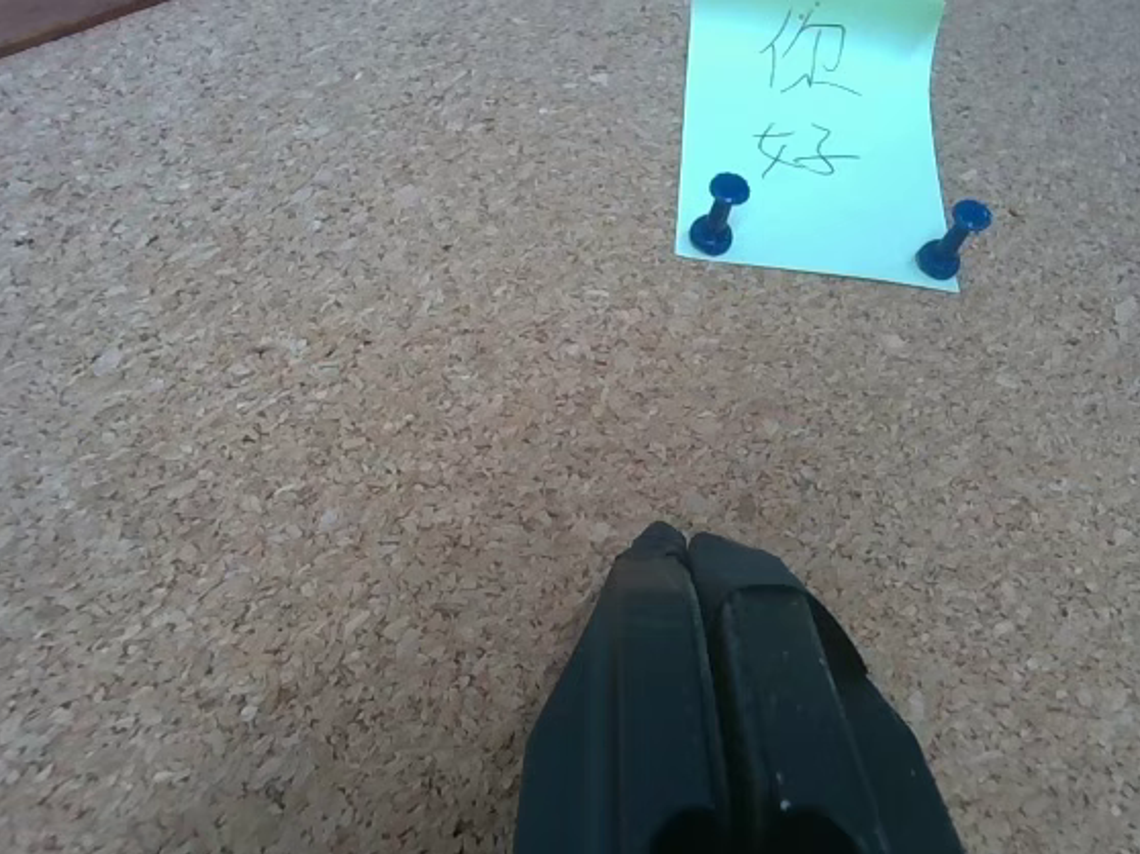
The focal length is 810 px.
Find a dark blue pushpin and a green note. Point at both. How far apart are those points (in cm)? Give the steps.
Dark blue pushpin: at (709, 233), depth ≈ 14.2 cm
Green note: at (805, 90), depth ≈ 17.1 cm
Gap in the image plane ≈ 4.8 cm
Depth gap = 17.1 - 14.2 = 2.9 cm
Total distance = √(gap in the image plane² + depth gap²) = √(4.8² + 2.9²) = 5.6 cm
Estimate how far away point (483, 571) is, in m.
0.10
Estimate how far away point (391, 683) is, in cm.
9.6
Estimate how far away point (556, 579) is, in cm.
10.6
